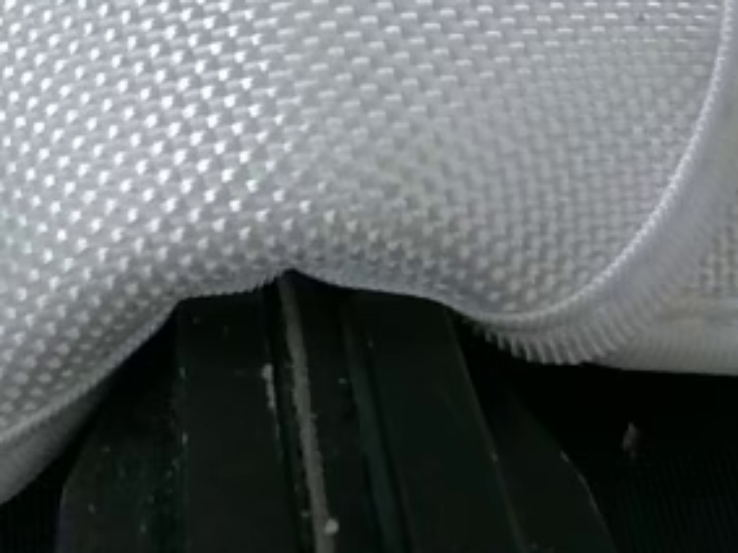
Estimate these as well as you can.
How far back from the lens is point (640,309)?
8.4 cm
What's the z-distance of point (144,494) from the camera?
6.2 cm
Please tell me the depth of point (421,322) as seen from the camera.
6.9 cm
